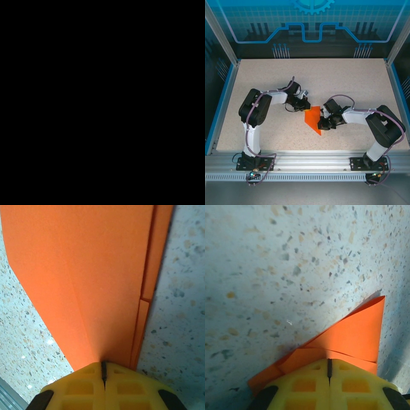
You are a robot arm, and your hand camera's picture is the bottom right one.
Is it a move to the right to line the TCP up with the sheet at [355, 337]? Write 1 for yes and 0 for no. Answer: 1
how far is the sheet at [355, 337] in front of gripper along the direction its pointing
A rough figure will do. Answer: It's 2 centimeters.
